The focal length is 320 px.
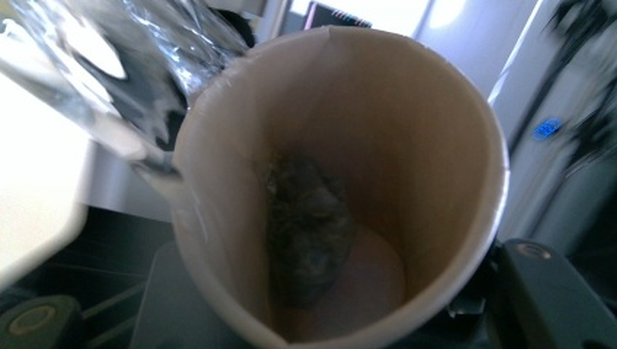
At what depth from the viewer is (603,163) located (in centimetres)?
165.9

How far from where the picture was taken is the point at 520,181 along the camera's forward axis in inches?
67.22

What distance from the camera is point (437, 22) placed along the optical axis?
1374 millimetres

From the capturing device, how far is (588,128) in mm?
1581

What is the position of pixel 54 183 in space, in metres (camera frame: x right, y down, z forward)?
(-0.278, 0.011, 0.344)

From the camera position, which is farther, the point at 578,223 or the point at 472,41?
the point at 578,223

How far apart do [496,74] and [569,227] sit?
40.75 inches

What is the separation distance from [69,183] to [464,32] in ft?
5.14

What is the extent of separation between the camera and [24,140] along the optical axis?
28.1 cm

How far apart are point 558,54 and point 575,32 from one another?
0.325 ft

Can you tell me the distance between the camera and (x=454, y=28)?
1392 millimetres

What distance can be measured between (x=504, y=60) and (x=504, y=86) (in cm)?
12.3

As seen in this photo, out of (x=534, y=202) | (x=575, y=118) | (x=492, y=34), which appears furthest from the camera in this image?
(x=534, y=202)

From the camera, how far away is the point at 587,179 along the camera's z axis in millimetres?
1696

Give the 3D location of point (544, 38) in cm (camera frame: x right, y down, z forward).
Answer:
(108.4, -62.1, 143.6)

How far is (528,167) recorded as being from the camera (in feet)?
5.50
